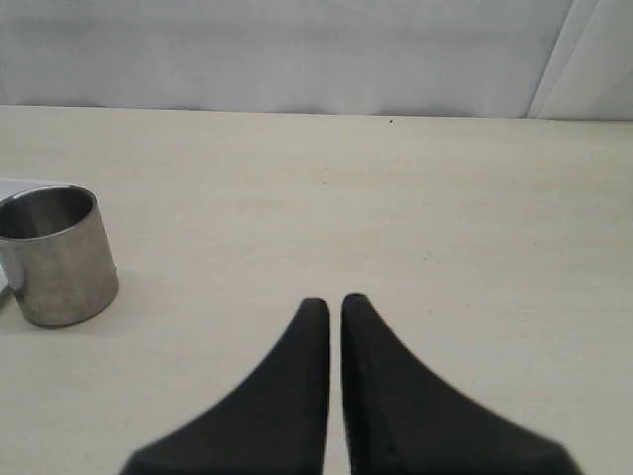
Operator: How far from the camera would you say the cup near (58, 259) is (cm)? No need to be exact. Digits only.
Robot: 33
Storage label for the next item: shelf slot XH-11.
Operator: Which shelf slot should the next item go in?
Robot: The next item should go in shelf slot XH-11.
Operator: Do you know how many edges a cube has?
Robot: A cube has twelve edges.
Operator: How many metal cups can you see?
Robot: Just one.
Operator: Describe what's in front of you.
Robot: A shiny metal cup stands at the left of a pale wooden table, with a whitish sheet behind it and two dark gripper fingers reaching in from the bottom.
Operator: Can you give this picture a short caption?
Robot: A steel cup on a nearly bare tabletop, seen from above a dark gripper.
